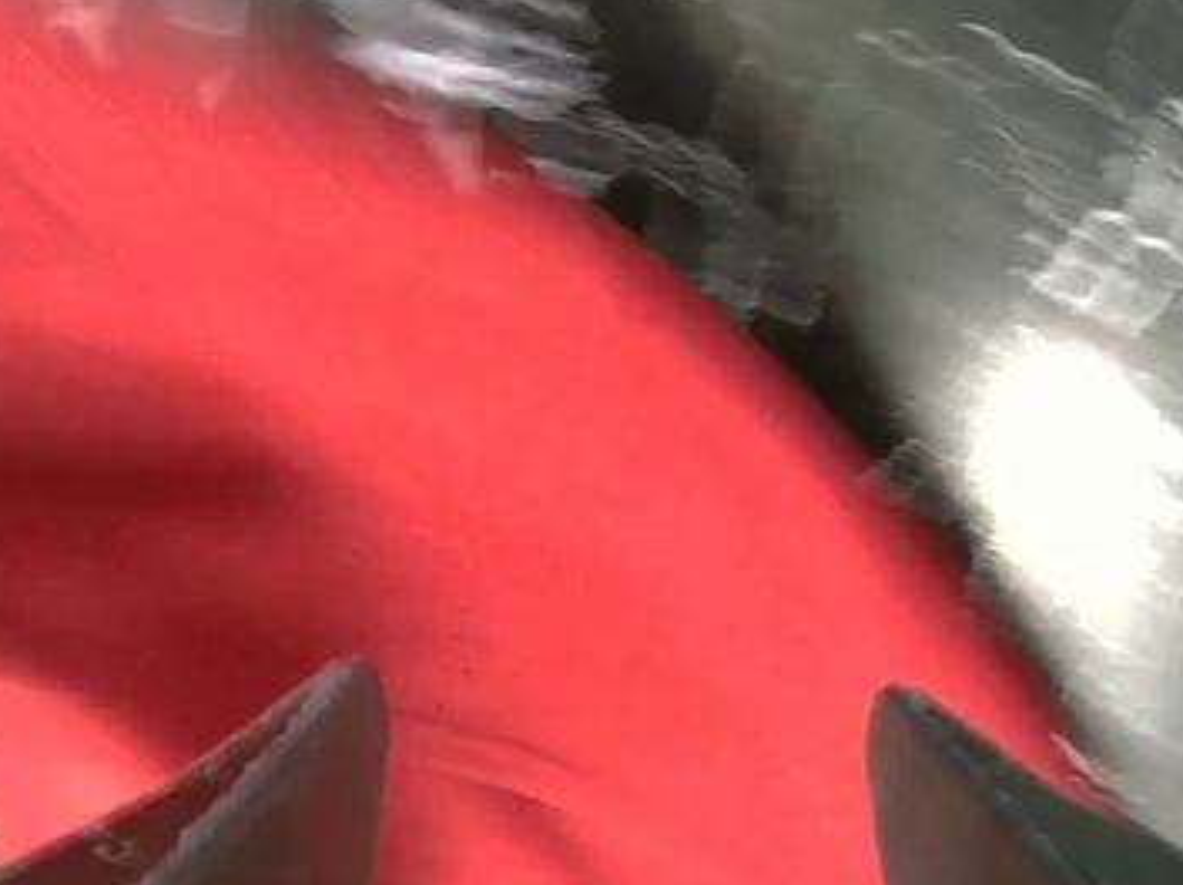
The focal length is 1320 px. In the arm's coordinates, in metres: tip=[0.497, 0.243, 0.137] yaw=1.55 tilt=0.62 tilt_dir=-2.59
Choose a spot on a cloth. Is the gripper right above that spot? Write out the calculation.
Cloth: pixel (21, 400)
Going straight down, the gripper lands at: (847, 427)
Gap right in the picture ≈ -0.170 m
Gap up in the picture ≈ -0.001 m
Picture right, in the arm's axes = (cos(yaw), sin(yaw)) = (cos(1.55), sin(1.55)) = (0.021, 1.000)
Picture up, in the arm's axes = (-sin(yaw), cos(yaw)) = (-1.000, 0.021)
Move = gap right * picture right + gap up * picture up = -0.170 * (0.021, 1.000) + (-0.001) * (-1.000, 0.021) = (-0.003, -0.170) m
Goal = tip + move = (0.497, 0.243) + (-0.003, -0.170) = (0.494, 0.073) m
Length of the move = sqrt((-0.003)^2 + (-0.170)^2) = 0.170 m
Lined up (within 0.02 m)? 0.170 >= 0.02, so no
